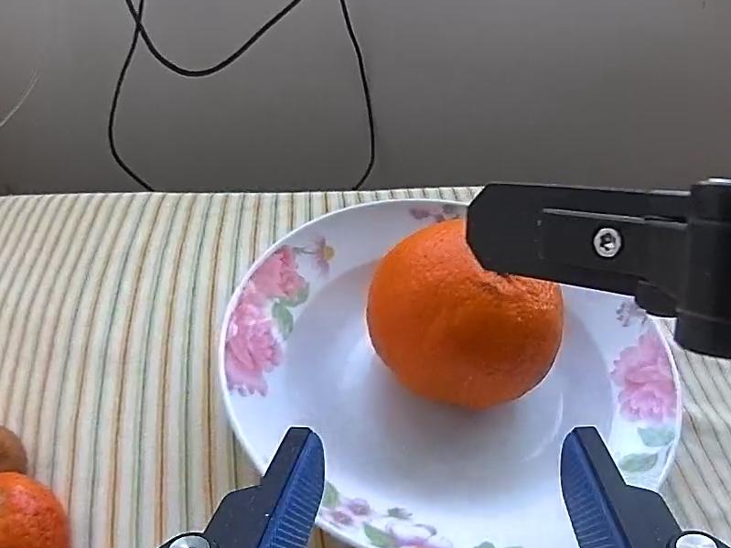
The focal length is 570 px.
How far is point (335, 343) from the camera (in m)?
0.228
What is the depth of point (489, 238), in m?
0.117
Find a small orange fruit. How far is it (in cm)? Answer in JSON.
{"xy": [471, 337], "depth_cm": 18.8}
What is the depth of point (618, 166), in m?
0.599
